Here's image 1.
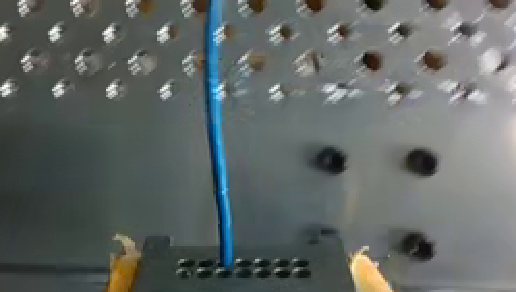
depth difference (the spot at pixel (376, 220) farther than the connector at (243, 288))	108 millimetres
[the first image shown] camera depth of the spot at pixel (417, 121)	218 millimetres
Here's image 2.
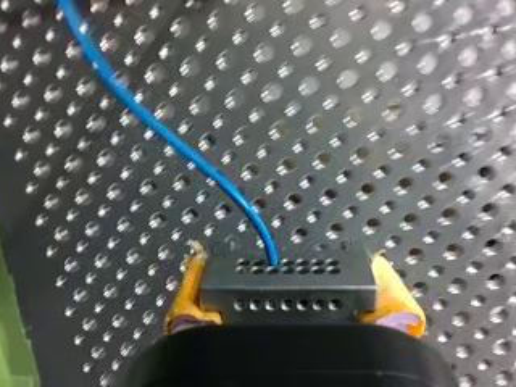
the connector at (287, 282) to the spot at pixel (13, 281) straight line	247 millimetres
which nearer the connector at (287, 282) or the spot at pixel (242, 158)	The connector at (287, 282)
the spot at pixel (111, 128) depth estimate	274 millimetres
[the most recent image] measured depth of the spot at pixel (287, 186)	264 millimetres
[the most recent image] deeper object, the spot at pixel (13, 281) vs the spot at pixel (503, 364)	The spot at pixel (13, 281)
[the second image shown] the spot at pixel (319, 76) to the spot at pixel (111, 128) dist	118 millimetres
